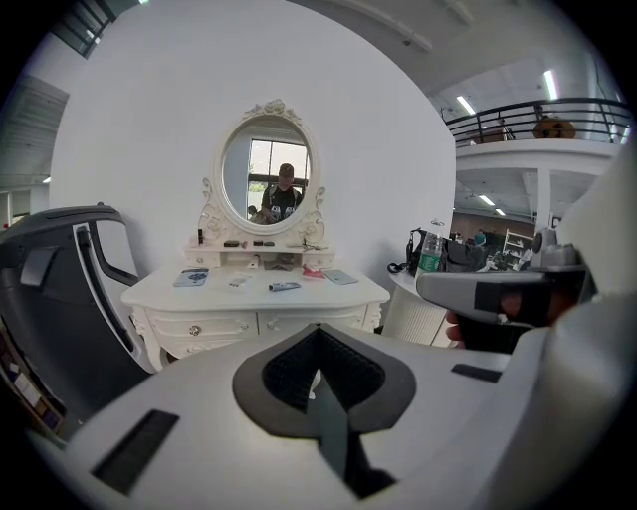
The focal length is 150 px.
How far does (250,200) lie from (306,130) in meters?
0.466

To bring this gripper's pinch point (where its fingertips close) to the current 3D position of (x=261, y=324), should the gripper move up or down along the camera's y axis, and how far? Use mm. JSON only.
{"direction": "down", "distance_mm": 172}

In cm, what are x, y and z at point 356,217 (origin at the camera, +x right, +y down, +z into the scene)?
(23.2, -21.8, 88.1)

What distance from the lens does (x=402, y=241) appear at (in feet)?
3.502

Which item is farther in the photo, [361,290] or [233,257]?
[233,257]

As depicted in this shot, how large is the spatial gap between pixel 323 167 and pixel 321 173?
0.036 meters

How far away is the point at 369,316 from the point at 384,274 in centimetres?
61.3

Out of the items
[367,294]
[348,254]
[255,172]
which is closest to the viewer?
[367,294]

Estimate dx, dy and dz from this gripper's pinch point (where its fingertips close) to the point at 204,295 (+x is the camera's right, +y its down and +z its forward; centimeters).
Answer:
(-36.4, 7.7, 28.6)

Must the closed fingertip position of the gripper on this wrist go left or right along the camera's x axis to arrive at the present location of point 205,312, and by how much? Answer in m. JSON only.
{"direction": "left", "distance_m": 0.338}

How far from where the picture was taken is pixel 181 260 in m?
0.598

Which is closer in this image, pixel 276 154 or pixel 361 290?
pixel 361 290

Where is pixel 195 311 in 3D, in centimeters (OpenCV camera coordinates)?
(-35.3, 16.6, 34.5)

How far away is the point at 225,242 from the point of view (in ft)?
2.098

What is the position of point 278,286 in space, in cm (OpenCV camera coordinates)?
(-13.5, 11.0, 48.8)

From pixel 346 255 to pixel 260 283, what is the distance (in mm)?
569

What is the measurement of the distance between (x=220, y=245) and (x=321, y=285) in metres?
0.512

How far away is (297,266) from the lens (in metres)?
0.727

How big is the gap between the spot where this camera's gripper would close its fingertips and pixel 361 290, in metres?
0.486

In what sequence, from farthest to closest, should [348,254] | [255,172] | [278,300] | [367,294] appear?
[348,254], [255,172], [367,294], [278,300]

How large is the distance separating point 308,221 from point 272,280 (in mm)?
381

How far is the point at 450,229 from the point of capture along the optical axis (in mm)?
1277

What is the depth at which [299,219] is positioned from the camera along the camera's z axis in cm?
77.0

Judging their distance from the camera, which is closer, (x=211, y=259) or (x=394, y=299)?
(x=211, y=259)

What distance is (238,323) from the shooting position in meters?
0.411

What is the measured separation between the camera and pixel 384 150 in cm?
82.4

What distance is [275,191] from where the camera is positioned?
722 mm
